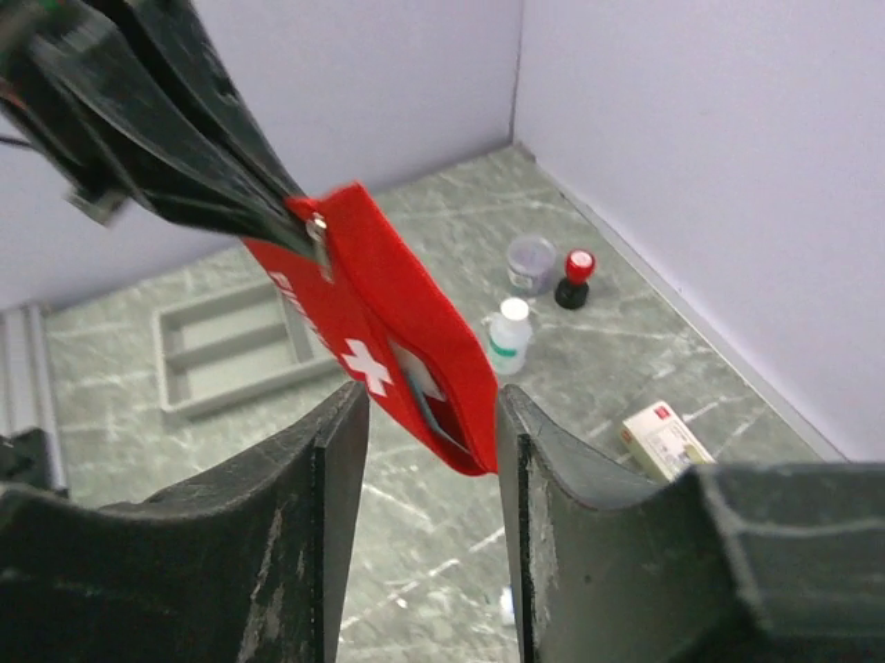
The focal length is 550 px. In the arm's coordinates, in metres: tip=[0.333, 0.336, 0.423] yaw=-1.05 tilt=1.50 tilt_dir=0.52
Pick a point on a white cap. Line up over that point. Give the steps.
White cap: at (515, 310)
Going straight down, the gripper lands at: (453, 613)
Offset right in the image ≈ 0.064 m
Offset up in the image ≈ 0.268 m
Image right, in the arm's axes = (cos(yaw), sin(yaw)) = (cos(-1.05), sin(-1.05)) = (0.498, -0.867)
Image up, in the arm's axes = (-sin(yaw), cos(yaw)) = (0.867, 0.498)
Move = offset right × image right + offset up × image up = 0.064 × (0.498, -0.867) + 0.268 × (0.867, 0.498) = (0.264, 0.078) m
Goal = tip + move = (0.333, 0.336) + (0.264, 0.078) = (0.597, 0.414) m
Distance to move = √(0.264² + 0.078²) = 0.275 m
Lined up to begin with (within 0.02 m)? 0.275 ≥ 0.02, so no
